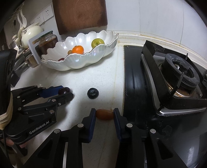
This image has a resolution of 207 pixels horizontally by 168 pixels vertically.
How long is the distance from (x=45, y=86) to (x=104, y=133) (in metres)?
0.218

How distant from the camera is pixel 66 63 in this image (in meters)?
0.160

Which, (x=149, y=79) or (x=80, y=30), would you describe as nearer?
(x=149, y=79)

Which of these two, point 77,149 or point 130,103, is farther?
point 130,103

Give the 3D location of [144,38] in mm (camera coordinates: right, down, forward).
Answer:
(187, -238, 289)

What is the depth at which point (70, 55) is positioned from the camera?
137mm

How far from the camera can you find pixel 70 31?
0.301 m

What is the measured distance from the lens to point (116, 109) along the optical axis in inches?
4.53

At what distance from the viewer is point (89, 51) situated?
282mm

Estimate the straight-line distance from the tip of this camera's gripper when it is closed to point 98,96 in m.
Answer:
0.036

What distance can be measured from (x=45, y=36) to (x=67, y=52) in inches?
5.60

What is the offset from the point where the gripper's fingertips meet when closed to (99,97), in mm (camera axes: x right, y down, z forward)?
(-11, -20, 24)

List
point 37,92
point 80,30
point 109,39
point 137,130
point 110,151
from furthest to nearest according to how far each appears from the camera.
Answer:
point 80,30, point 109,39, point 37,92, point 110,151, point 137,130

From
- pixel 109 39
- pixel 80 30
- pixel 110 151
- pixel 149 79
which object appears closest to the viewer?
pixel 110 151

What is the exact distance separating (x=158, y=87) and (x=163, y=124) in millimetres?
64

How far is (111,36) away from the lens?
0.258 meters

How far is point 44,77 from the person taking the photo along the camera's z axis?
0.236 m

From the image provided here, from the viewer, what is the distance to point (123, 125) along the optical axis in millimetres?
80

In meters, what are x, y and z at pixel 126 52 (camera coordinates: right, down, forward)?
(0.079, -0.130, 0.255)

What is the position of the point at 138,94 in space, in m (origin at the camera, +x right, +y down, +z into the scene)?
(0.065, 0.011, 0.143)

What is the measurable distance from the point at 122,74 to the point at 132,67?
0.037 metres

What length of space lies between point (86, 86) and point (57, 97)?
2.88 inches

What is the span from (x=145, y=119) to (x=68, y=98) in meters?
0.145

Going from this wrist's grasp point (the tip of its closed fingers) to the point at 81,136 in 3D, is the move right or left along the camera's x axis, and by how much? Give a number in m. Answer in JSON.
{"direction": "left", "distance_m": 0.023}

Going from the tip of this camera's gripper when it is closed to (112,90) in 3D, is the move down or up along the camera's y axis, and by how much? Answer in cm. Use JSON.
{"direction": "up", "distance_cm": 3.3}

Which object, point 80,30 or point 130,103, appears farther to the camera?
point 80,30

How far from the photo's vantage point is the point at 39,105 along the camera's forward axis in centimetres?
8.5
